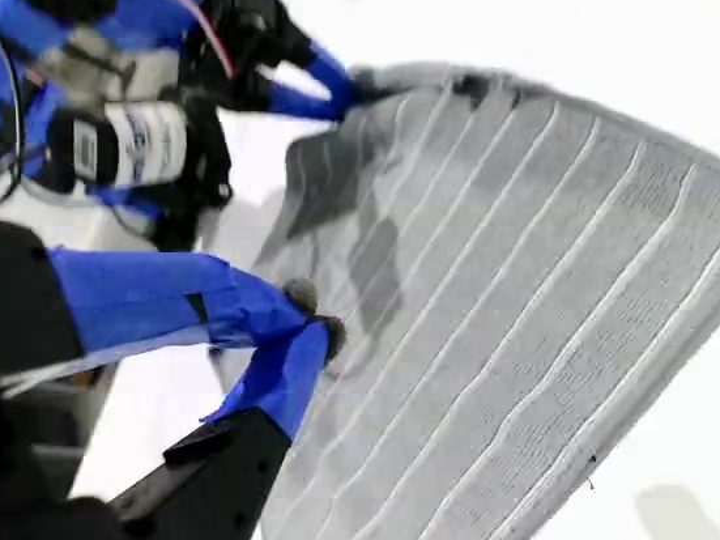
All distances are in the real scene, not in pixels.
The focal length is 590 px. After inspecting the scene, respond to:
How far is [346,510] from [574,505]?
132 mm

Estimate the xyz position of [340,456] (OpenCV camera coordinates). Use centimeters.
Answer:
(-1.0, 9.8, 31.1)

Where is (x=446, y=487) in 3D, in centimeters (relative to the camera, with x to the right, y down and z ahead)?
(3.6, 9.0, 24.5)

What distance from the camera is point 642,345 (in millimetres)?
189

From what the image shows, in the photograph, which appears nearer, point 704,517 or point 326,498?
point 704,517

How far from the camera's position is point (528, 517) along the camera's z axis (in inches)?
8.25

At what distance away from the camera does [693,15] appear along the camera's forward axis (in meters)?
0.190

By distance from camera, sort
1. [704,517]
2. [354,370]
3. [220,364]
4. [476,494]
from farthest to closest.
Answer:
[220,364]
[354,370]
[476,494]
[704,517]

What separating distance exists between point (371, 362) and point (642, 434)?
149 mm

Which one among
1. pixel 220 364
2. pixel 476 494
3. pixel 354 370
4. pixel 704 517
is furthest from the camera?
pixel 220 364

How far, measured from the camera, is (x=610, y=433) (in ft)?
0.629

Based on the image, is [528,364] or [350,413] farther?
[350,413]

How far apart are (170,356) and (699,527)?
49.5cm

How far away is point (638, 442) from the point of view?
185mm

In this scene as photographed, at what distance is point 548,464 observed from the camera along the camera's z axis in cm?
20.7

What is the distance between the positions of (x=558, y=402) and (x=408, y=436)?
85 mm

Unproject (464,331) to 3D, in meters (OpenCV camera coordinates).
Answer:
(0.045, 0.027, 0.254)

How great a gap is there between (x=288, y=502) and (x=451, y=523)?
135 mm

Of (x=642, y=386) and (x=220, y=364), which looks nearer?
(x=642, y=386)

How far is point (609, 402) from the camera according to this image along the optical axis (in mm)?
193

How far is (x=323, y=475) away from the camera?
32.1 centimetres

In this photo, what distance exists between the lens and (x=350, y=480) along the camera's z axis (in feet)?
0.980

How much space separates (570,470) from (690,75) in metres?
0.135
